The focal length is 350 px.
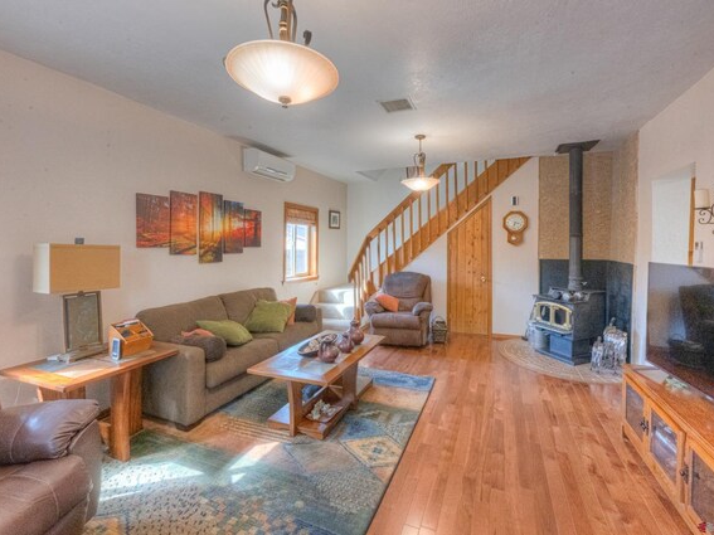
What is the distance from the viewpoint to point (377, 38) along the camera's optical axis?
2.09 meters

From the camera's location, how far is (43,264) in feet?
7.17

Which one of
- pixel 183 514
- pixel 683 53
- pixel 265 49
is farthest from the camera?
pixel 683 53

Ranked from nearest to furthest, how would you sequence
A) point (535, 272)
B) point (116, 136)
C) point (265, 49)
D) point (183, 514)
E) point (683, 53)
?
point (265, 49) < point (183, 514) < point (683, 53) < point (116, 136) < point (535, 272)

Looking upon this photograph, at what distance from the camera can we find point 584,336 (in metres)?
4.29

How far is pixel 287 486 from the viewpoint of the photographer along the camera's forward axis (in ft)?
6.78

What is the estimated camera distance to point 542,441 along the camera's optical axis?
256cm

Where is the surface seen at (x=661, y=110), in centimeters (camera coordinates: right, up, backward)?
(274, 141, -318)

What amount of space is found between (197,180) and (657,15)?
148 inches

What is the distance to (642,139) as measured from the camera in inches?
143

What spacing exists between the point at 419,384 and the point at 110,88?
12.3 feet

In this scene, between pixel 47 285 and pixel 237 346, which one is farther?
pixel 237 346

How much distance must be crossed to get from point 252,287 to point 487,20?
3.72m

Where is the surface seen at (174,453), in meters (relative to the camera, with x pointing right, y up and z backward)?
(-1.22, -1.25, -2.38)

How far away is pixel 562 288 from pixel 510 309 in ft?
2.99

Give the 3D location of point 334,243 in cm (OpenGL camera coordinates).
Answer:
(-43, 45, -670)

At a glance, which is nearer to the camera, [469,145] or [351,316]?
[469,145]

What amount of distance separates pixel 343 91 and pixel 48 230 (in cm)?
238

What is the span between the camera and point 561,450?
2.45m

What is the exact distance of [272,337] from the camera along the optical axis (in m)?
3.66

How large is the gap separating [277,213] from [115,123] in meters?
2.31

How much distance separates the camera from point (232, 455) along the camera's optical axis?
237cm
